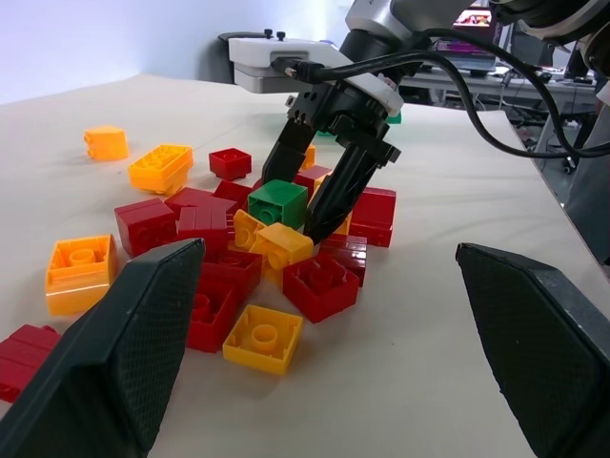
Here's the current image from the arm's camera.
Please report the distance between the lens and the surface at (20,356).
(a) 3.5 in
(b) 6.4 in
(b) 6.4 in

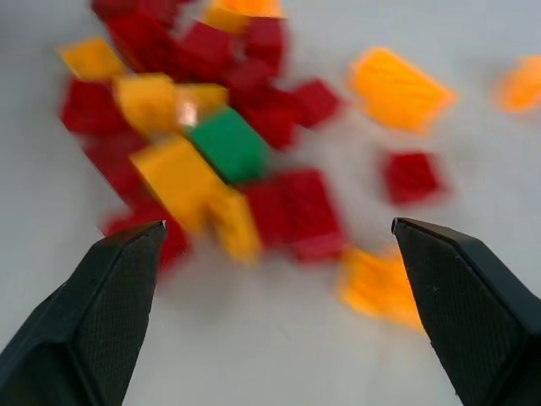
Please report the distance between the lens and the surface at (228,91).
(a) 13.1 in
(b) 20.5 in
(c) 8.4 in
(c) 8.4 in

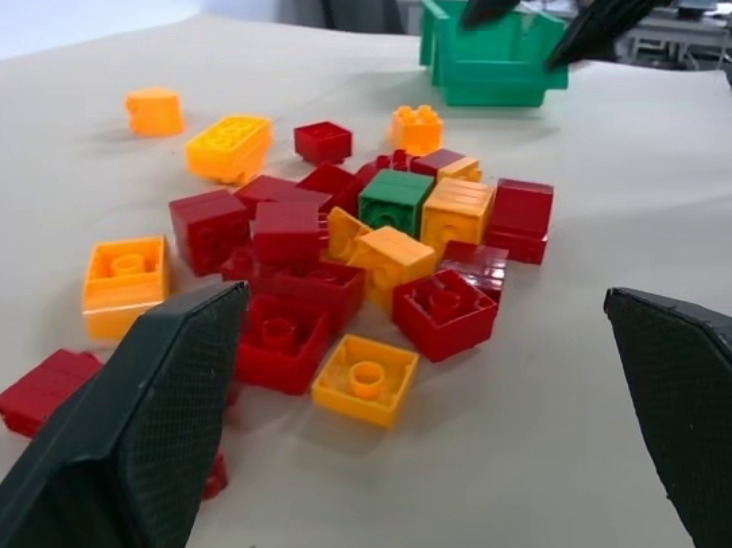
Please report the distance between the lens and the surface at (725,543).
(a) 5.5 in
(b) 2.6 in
(b) 2.6 in

